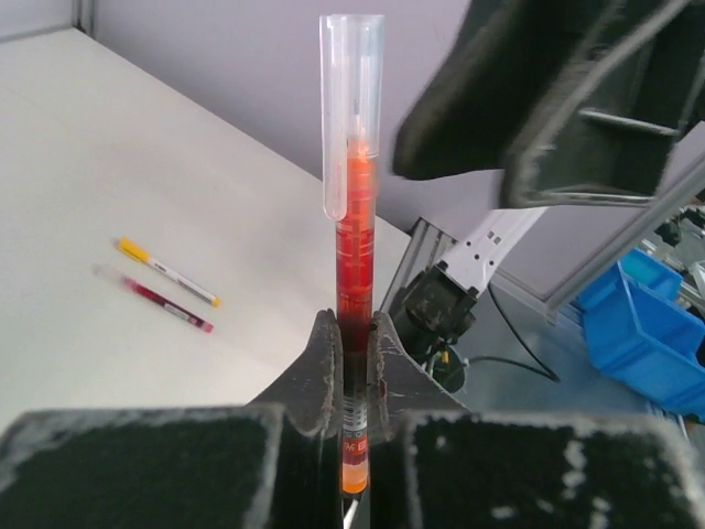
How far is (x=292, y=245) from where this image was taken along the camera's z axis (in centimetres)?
71.0

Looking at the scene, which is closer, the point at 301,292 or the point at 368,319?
the point at 368,319

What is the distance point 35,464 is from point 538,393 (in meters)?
0.77

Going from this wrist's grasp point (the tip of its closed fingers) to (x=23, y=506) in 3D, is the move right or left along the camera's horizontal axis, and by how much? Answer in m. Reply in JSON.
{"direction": "left", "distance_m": 0.023}

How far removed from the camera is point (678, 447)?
32mm

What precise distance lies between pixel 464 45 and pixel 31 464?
14.5cm

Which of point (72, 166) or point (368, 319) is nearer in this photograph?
point (368, 319)

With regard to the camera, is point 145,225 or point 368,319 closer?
point 368,319

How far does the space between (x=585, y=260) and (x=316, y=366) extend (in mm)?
845

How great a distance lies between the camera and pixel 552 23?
0.524 ft

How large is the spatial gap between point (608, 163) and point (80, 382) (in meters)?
0.48

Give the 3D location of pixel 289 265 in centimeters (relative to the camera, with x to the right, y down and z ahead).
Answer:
(-9.0, 0.1, 67.8)

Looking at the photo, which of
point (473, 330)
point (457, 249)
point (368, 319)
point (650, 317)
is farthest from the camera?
point (650, 317)

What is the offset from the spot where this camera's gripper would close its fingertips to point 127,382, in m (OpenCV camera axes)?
(-0.226, 0.099, 0.323)

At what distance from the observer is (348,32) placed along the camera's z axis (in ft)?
0.31

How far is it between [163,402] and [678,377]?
2.596 feet

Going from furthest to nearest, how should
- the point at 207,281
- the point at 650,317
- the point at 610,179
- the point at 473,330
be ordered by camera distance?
the point at 650,317 > the point at 473,330 > the point at 207,281 > the point at 610,179

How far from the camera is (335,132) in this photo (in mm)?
103

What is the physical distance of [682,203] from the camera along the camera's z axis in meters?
0.72

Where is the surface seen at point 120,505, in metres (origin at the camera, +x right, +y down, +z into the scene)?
(-0.015, 0.016, 0.031)

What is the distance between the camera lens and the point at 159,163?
2.320ft

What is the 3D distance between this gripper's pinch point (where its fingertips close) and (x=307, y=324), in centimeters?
47.8

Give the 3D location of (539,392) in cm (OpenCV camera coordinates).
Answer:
(28.8, 19.8, 72.0)

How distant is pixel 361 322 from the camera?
0.13 metres

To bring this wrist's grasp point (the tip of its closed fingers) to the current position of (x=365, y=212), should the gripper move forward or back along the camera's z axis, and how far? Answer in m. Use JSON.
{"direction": "back", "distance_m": 0.037}

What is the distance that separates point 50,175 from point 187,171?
0.18 metres

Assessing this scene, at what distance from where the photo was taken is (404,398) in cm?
8.0
